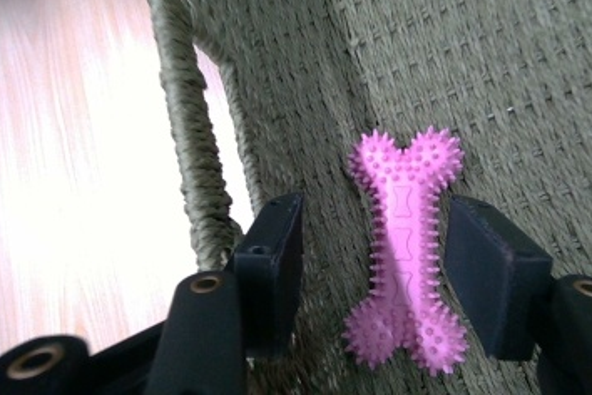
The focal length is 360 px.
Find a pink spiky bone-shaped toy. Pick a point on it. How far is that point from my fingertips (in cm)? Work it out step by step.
Where the fingertips would meet: at (367, 215), depth ≈ 11.2 cm
Pink spiky bone-shaped toy: at (405, 245), depth ≈ 17.5 cm
Forward = object depth - fingertip depth = 17.5 - 11.2 = 6.3 cm
Right of the fingertips ≈ 2.3 cm
Down from the fingertips ≈ 1.8 cm
Distance = sqrt(forward^2 + right^2 + down^2) = sqrt(6.3^2 + 2.3^2 + 1.8^2) = 6.9 cm
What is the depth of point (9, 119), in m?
0.282
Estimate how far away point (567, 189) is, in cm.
18.9
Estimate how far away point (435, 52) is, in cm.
21.5
